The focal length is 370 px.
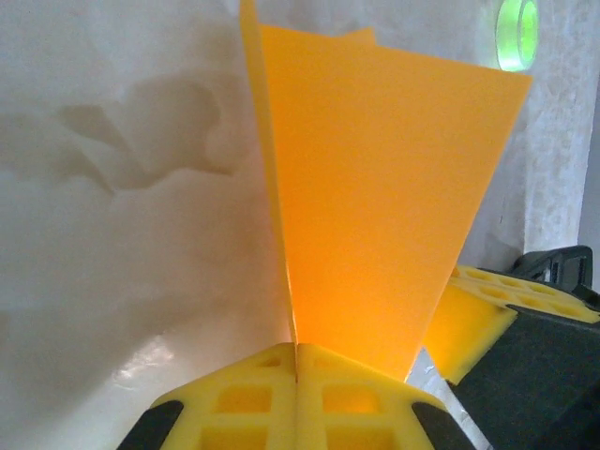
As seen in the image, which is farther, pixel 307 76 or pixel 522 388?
pixel 522 388

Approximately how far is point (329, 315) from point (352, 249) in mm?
22

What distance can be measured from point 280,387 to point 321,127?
0.214 ft

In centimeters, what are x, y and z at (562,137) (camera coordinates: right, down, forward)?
(28.1, -9.5, 38.1)

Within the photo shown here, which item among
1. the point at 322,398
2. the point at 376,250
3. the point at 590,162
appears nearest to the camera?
the point at 322,398

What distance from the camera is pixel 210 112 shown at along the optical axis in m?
0.103

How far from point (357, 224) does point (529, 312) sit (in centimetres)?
6.5

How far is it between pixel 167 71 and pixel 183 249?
0.047 metres

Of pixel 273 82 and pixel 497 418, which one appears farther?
pixel 497 418

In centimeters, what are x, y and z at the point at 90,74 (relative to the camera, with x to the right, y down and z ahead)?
(-4.6, -3.4, 8.2)

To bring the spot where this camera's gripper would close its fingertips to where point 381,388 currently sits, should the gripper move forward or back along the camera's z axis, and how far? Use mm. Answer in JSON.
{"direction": "back", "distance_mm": 25}

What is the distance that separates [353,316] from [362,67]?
7.2 centimetres

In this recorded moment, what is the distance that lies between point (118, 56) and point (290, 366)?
0.080m

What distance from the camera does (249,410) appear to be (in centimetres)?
7.3

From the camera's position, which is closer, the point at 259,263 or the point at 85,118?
the point at 85,118

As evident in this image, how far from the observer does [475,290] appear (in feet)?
0.428

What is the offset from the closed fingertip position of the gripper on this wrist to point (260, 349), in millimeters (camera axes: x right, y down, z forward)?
(-13, 8, 34)

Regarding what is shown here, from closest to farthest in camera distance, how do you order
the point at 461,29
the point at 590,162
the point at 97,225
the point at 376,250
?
the point at 97,225 < the point at 376,250 < the point at 461,29 < the point at 590,162

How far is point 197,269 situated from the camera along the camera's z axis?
0.107 metres

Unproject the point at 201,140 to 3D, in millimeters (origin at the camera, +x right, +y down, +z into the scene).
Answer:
(-26, -24, 103)

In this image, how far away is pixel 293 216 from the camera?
106 millimetres

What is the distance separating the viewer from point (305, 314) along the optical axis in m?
0.114

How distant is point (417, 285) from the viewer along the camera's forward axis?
11.2 cm

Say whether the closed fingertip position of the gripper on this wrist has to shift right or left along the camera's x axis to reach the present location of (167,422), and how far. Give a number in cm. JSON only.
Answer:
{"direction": "left", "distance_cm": 2.1}

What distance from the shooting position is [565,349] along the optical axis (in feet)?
0.373

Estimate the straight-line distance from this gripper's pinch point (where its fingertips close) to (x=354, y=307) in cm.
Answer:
2.8

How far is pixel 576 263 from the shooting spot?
0.320 meters
